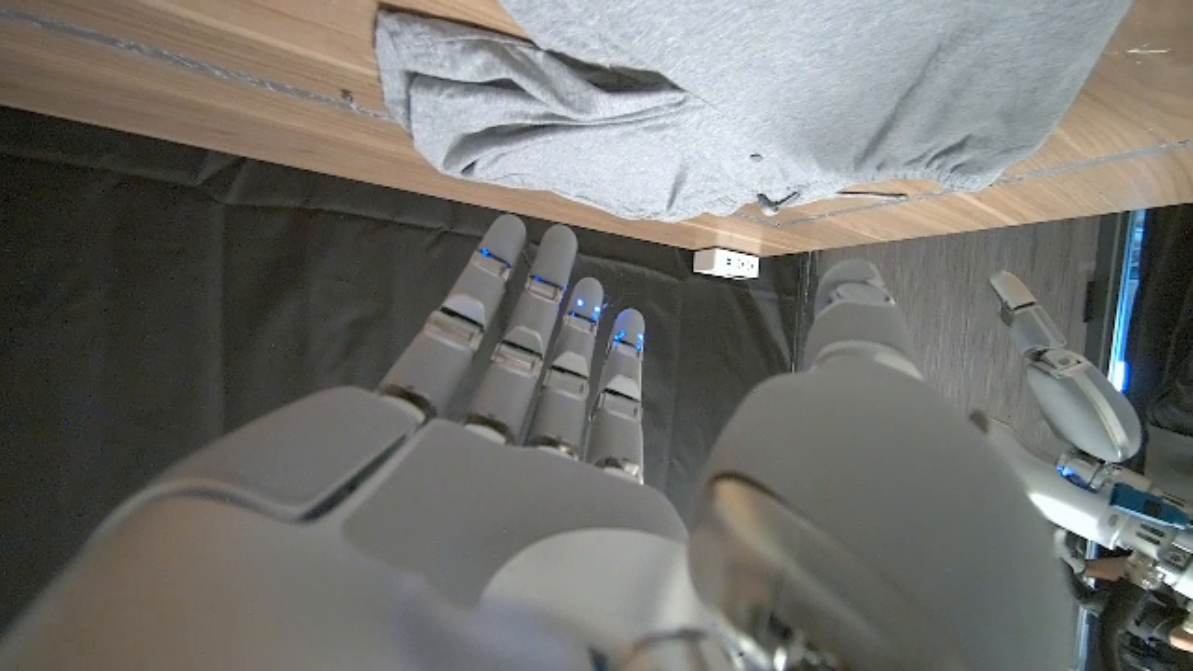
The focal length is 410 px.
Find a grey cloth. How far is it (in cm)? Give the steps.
Pixel: (673, 110)
Opposite edges: (390, 109), (1065, 109)
Apparent size = 1065 - 390 = 675 px
Physical size ≈ 53.1 cm
Depth = focal length * physical size / apparent size = 410 * 53.1 / 675 = 32.3 cm
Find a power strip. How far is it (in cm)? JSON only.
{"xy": [718, 261], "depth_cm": 90.9}
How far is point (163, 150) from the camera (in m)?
0.534
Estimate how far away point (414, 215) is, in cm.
66.3
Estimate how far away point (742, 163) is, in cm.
43.4
